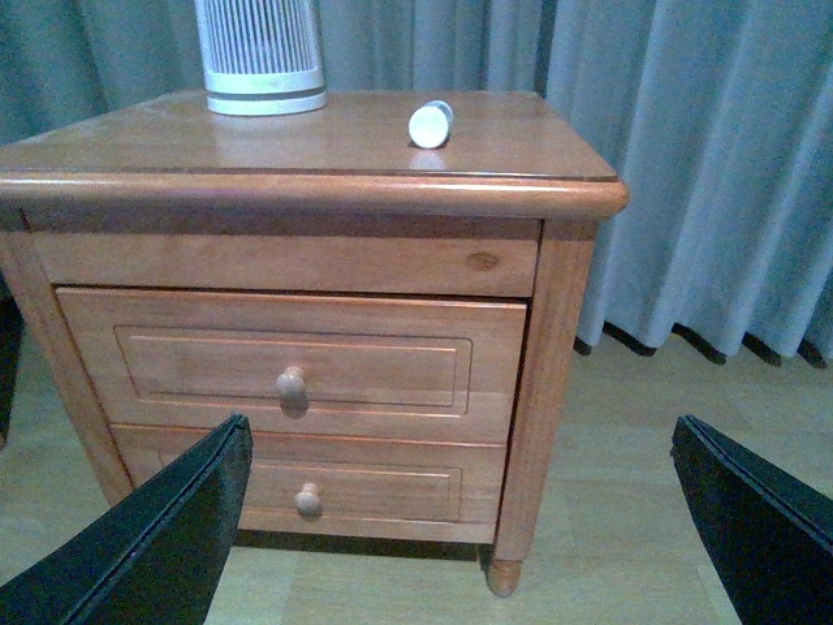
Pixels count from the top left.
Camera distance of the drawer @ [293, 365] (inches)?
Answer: 16.9 inches
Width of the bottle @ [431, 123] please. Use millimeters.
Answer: 29 millimeters
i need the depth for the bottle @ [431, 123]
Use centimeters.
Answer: 37.7 centimeters
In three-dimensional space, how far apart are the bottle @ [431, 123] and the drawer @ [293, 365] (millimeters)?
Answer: 220 millimeters
